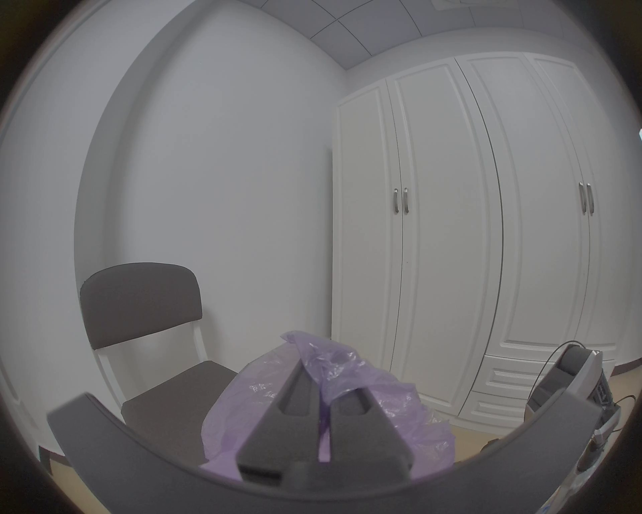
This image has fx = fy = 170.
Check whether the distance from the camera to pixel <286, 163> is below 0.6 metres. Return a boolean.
False
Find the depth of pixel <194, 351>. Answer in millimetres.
629 millimetres.
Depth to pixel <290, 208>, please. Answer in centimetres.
101.6 centimetres.
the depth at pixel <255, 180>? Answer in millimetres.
842 millimetres.
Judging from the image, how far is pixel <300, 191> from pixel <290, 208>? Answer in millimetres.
145 millimetres.
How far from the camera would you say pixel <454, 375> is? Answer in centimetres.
53.8 centimetres.
